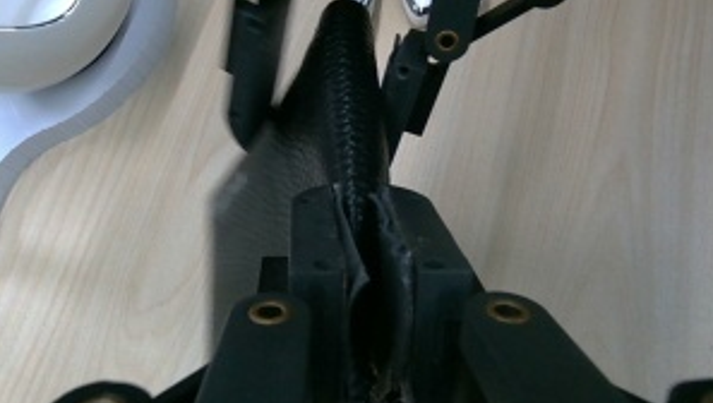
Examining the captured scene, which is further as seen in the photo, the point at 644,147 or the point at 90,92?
the point at 90,92

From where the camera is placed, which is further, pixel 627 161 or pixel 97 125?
pixel 97 125

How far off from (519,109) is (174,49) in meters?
0.19

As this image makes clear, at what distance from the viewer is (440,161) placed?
25.2cm

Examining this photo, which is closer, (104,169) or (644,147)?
(644,147)

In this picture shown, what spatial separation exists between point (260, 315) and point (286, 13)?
8.9 cm

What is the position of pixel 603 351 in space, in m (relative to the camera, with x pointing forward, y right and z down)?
(0.218, 0.099, 0.060)

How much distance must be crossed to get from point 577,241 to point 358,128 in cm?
16.0

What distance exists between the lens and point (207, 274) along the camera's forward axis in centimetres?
24.8

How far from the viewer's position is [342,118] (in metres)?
0.11

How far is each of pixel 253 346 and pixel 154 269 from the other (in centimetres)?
20.8

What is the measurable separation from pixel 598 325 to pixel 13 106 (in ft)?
1.03

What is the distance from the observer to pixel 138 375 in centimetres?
23.7

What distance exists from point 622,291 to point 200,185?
0.20 metres

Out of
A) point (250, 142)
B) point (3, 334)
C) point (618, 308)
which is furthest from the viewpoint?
point (3, 334)

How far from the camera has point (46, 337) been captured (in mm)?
248

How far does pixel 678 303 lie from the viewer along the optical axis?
0.22 meters

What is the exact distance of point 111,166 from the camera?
0.27 metres

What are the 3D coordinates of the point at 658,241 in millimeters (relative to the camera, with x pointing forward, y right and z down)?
(229, 127, 17)

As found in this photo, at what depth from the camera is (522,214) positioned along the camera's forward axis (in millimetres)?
239

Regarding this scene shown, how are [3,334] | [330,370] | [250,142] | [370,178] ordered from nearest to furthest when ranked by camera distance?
1. [330,370]
2. [370,178]
3. [250,142]
4. [3,334]

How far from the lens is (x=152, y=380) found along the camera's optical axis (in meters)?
0.23

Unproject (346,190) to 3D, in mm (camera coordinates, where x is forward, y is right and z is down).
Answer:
(99, -2, -2)
